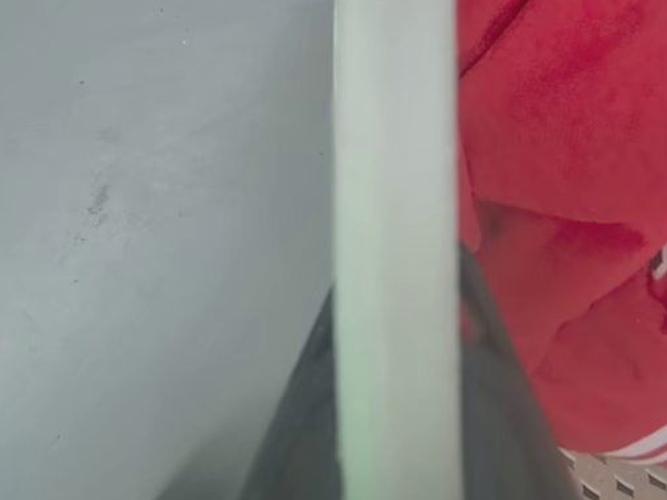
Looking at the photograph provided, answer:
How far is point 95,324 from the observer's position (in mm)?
452

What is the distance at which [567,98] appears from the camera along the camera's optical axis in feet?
0.550

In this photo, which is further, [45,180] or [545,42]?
[45,180]

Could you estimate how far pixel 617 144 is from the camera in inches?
6.38

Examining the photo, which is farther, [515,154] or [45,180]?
[45,180]

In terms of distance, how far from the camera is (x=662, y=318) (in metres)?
0.179

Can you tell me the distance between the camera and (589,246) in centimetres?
17.1

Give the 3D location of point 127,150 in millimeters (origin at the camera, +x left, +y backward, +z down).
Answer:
(132, -441, -65)

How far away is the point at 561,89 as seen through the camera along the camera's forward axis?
0.168 m

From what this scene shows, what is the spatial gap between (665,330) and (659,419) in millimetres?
31

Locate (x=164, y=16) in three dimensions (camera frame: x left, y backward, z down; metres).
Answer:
(0.108, -0.432, -0.152)

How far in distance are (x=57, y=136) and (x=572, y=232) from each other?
0.365m

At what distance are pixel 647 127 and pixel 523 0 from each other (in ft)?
0.182

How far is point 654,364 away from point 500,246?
0.057 meters

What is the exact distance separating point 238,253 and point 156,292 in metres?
0.060

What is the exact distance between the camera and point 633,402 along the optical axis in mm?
187

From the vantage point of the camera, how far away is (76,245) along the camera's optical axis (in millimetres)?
445

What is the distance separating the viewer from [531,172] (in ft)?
0.568

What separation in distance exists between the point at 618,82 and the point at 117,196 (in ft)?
1.158

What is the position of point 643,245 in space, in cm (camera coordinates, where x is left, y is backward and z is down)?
(-8.2, -16.3, -0.1)
